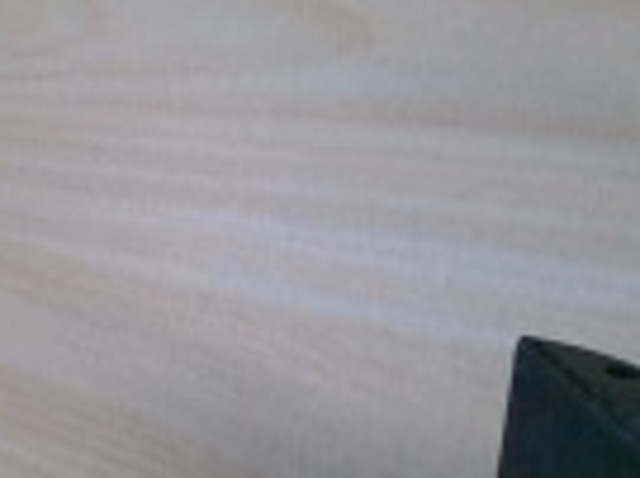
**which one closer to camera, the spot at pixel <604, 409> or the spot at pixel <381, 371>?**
The spot at pixel <604, 409>

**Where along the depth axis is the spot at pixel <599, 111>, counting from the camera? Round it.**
About 16 cm

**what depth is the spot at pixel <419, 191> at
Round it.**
About 16 cm

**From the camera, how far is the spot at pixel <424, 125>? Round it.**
About 17 cm

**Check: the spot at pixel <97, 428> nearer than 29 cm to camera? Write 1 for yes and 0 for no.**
1

